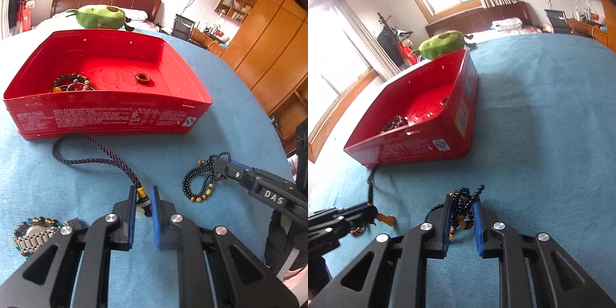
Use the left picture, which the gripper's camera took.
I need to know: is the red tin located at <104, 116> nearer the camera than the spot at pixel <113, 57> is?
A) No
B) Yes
B
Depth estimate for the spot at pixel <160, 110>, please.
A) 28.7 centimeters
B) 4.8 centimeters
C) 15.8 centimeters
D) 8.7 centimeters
C
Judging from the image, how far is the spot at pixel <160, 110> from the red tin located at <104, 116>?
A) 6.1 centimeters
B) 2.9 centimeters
A
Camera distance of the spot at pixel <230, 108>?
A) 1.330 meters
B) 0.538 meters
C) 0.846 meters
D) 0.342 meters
D
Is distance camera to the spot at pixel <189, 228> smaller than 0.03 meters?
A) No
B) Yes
A
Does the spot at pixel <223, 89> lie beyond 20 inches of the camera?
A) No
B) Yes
A
